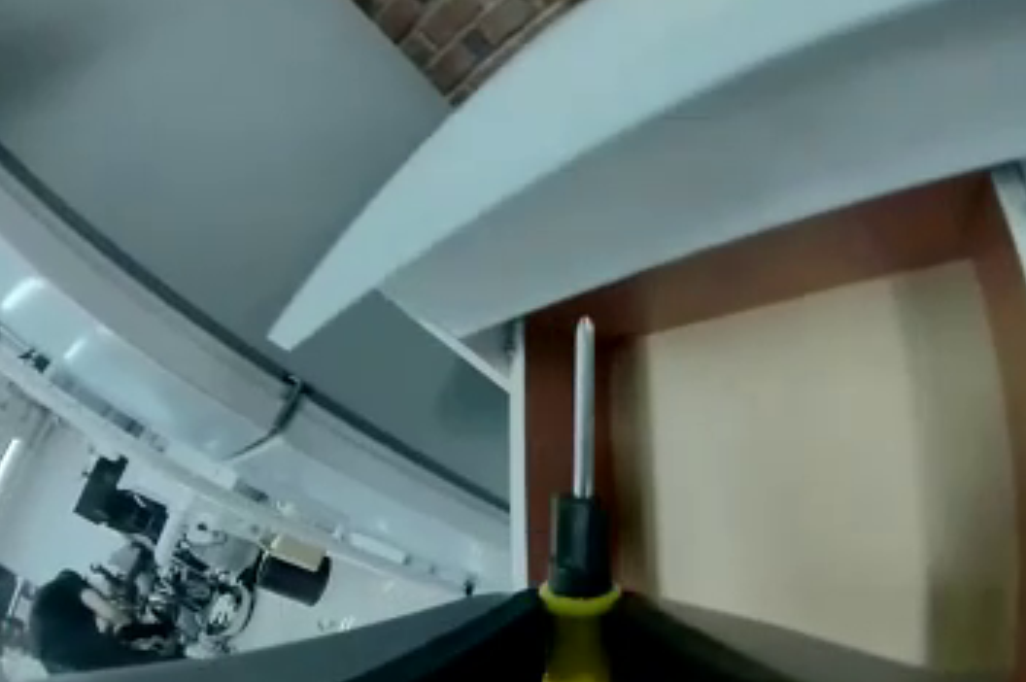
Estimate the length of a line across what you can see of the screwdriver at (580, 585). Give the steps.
Real span ≈ 1.8 cm
Endpoints: (543, 585), (616, 585)
Span in the image = 616 - 543 = 73 px
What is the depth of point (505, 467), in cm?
53.7
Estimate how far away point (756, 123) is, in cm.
11.5
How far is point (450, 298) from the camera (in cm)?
23.4
